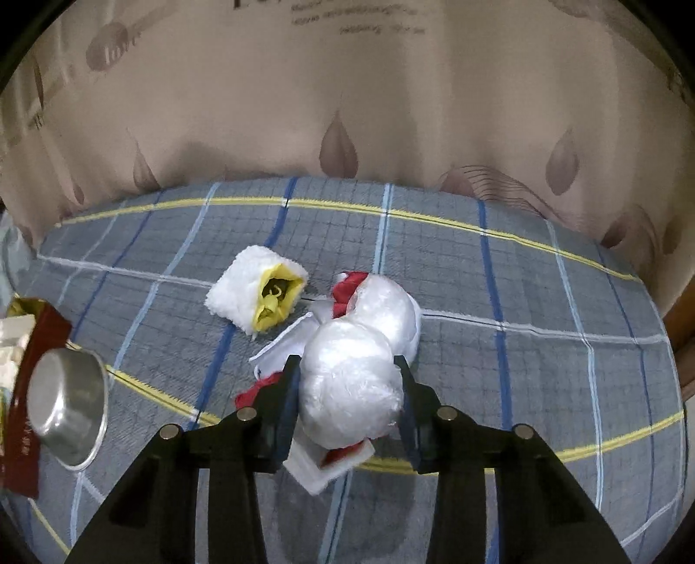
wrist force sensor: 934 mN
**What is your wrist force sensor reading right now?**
My wrist force sensor reads 934 mN.

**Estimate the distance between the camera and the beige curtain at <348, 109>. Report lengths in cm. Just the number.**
21.4

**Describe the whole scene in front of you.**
My black gripper is reaching over a surface covered with a checked cloth, with a bundle in clear plastic between its fingers. A white fluffy item with a yellow opening lies nearby, and a metal bowl and a dark red box are off to the left. Beige fabric with a leaf pattern fills the background.

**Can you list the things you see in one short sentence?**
I see a plastic-wrapped bundle, a white fluffy item with a yellow opening, a metal bowl, a dark red box, a checked cloth, patterned beige fabric and my black gripper.

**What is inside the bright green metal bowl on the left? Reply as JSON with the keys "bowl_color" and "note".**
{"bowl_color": "silver", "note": "The metal bowl on the left is silver, not bright green, and it is tipped so I can't see what, if anything, is inside."}

